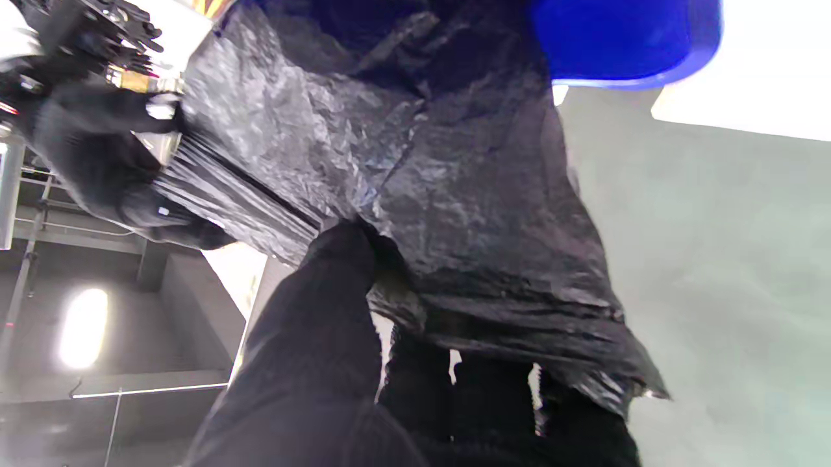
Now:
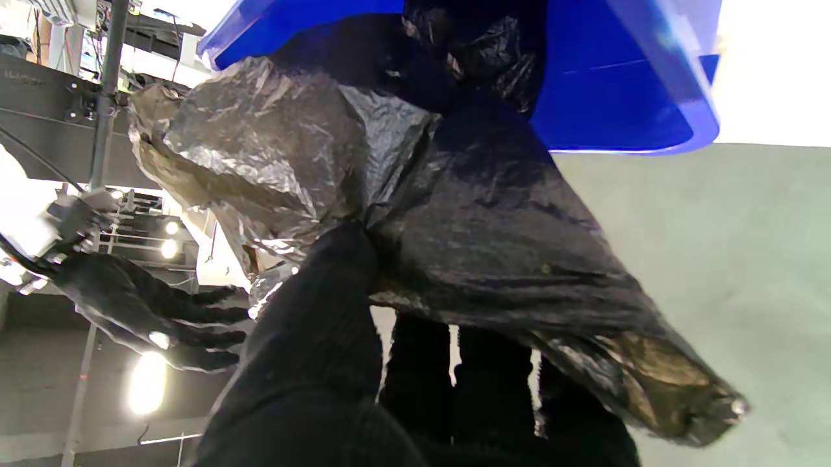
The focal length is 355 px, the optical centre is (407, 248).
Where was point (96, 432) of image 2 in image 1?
[22, 383]
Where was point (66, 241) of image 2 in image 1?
out of view
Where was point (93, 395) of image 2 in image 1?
[20, 345]
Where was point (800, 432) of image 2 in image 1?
[727, 409]
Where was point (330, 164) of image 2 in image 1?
moved
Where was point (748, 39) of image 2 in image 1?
[733, 19]
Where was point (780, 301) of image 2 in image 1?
[725, 284]
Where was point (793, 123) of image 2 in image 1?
[763, 109]
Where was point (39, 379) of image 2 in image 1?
out of view
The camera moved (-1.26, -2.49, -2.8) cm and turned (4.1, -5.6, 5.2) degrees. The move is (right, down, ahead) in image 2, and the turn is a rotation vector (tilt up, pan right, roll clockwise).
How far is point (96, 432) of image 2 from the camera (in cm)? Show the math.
Same point in image 1: (22, 383)
Lens distortion: too large to triangulate
Estimated depth ≈ 280.2 cm
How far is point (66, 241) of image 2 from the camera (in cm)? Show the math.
Same point in image 1: out of view, so can't triangulate
Estimated depth ≈ 31.6 cm
